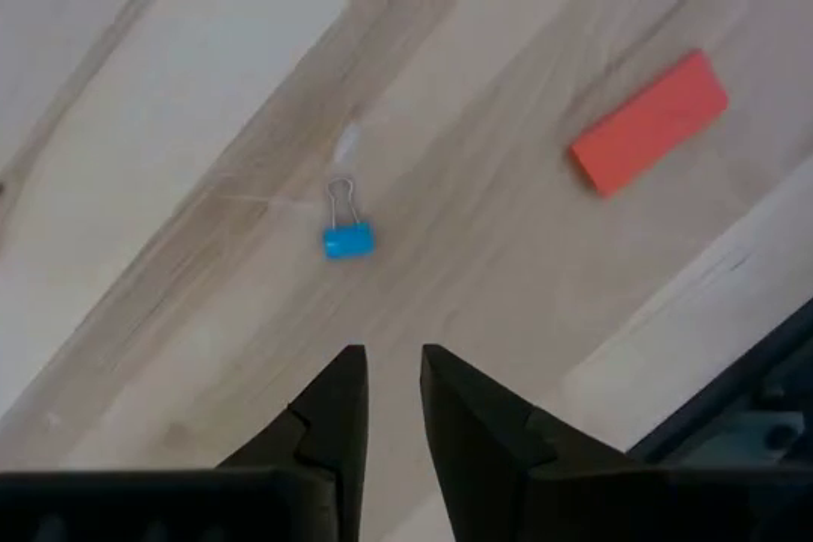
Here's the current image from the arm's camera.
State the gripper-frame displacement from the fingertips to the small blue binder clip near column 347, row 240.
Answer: left by 9 millimeters, up by 14 millimeters, forward by 51 millimeters
